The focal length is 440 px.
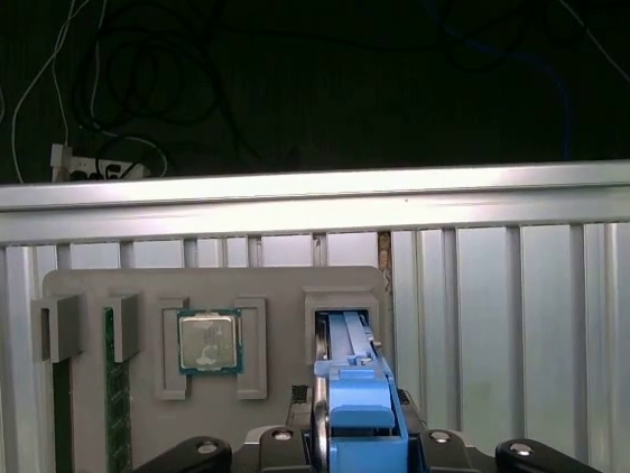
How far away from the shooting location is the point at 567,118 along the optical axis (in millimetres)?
1107

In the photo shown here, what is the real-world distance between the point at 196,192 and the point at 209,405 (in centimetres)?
12.9

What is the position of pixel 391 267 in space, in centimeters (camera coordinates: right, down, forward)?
(4.7, 1.9, 27.2)

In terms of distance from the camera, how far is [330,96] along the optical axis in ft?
3.566

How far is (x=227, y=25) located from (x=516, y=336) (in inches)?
41.34

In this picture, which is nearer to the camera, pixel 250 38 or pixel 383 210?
pixel 383 210

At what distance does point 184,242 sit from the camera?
0.273m

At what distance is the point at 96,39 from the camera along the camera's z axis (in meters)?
1.087

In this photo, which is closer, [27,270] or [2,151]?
[27,270]

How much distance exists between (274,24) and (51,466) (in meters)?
1.053

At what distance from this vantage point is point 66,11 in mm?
1090

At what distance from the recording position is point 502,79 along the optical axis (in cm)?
110.0

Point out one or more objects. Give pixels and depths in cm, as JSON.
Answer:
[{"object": "blue-edged disk", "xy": [353, 406], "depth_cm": 11.5}]

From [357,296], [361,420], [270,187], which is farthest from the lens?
[270,187]

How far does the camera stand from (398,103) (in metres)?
1.092

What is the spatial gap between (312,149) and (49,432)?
0.904 meters

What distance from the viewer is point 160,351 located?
25.7 centimetres

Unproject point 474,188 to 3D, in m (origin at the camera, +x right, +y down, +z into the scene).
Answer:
(0.098, -0.029, 0.270)
